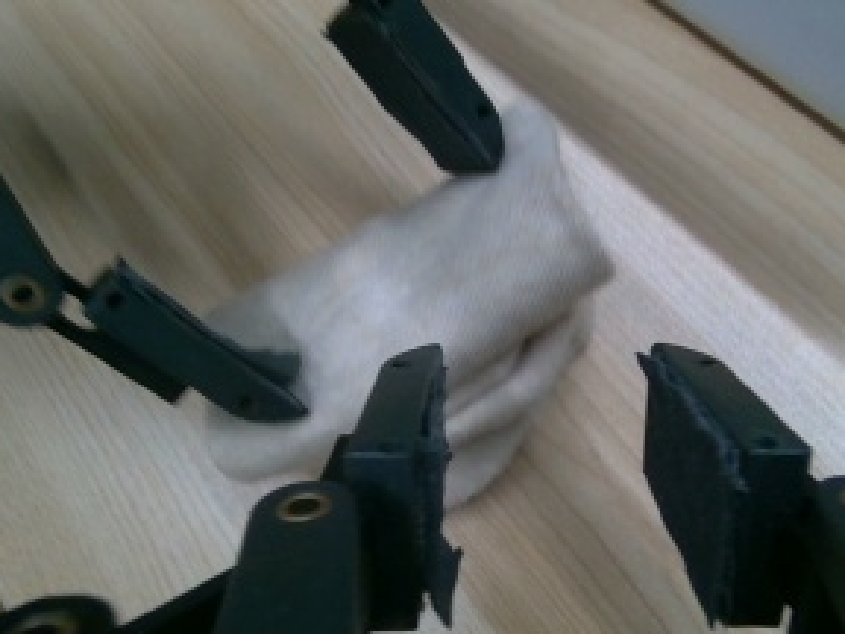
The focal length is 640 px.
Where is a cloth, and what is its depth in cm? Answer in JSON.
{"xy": [467, 271], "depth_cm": 11.4}
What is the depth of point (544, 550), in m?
0.134
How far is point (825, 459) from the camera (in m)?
0.134
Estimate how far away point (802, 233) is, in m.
0.151
